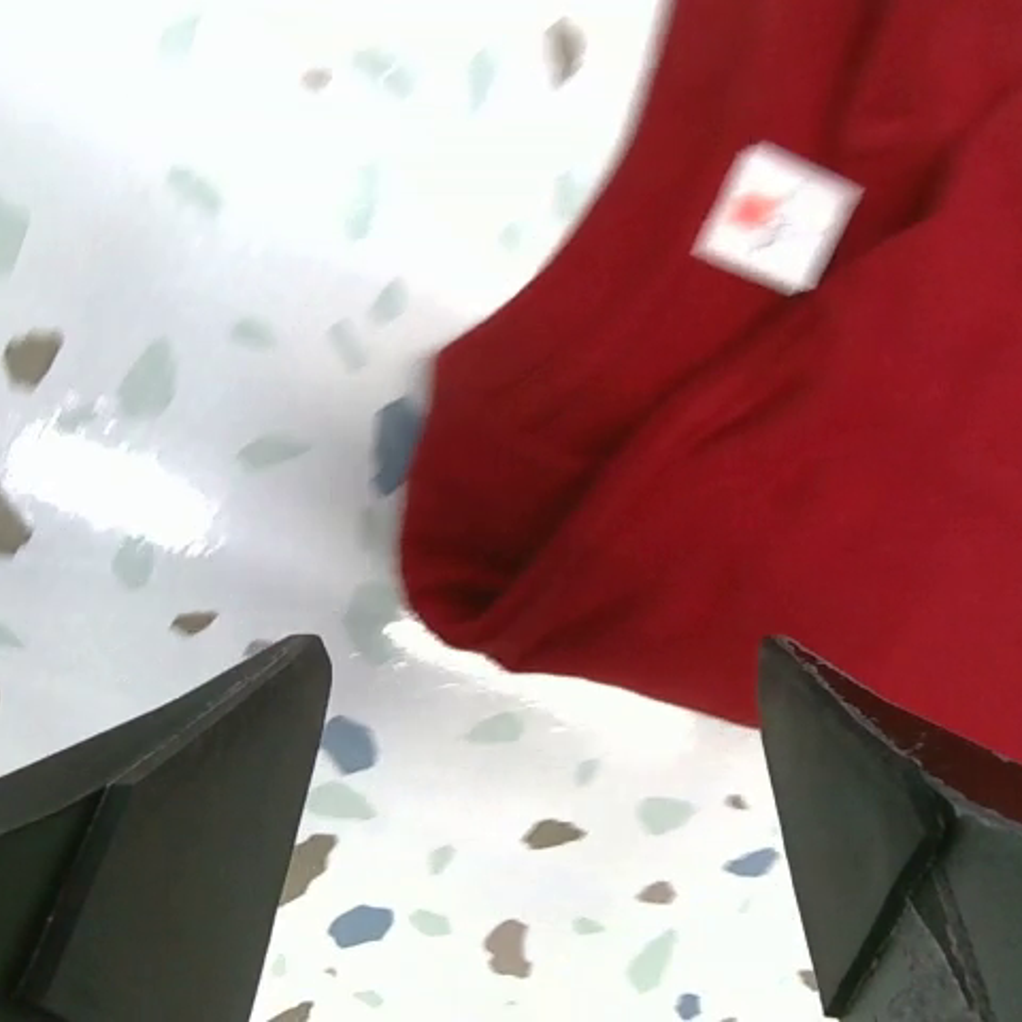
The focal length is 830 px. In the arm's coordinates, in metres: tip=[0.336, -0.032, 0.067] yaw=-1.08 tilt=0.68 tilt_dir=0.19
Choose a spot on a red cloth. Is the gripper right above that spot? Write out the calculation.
Red cloth: at (957, 467)
Going straight down, the gripper lands at: (501, 588)
Error right in the image ≈ 0.121 m
Error up in the image ≈ 0.025 m
Image right, in the arm's axes = (cos(yaw), sin(yaw)) = (cos(-1.08), sin(-1.08)) = (0.471, -0.882)
Image up, in the arm's axes = (-sin(yaw), cos(yaw)) = (0.882, 0.471)
Move = error right * image right + error up * image up = 0.121 * (0.471, -0.882) + 0.025 * (0.882, 0.471) = (0.079, -0.095) m
New position = tip + move = (0.336, -0.032) + (0.079, -0.095) = (0.415, -0.127) m
Length of the move = sqrt(0.079^2 + (-0.095)^2) = 0.124 m
Lined up (within 0.02 m)? 0.124 >= 0.02, so no
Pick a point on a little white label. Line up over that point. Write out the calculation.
Little white label: at (776, 222)
Going straight down, the gripper lands at: (501, 588)
Error right in the image ≈ 0.065 m
Error up in the image ≈ 0.083 m
Image right, in the arm's axes = (cos(yaw), sin(yaw)) = (cos(-1.08), sin(-1.08)) = (0.471, -0.882)
Image up, in the arm's axes = (-sin(yaw), cos(yaw)) = (0.882, 0.471)
Move = error right * image right + error up * image up = 0.065 * (0.471, -0.882) + 0.083 * (0.882, 0.471) = (0.104, -0.018) m
New position = tip + move = (0.336, -0.032) + (0.104, -0.018) = (0.440, -0.050) m
Length of the move = sqrt(0.104^2 + (-0.018)^2) = 0.106 m
Lined up before moving (within 0.02 m)? 0.106 >= 0.02, so no
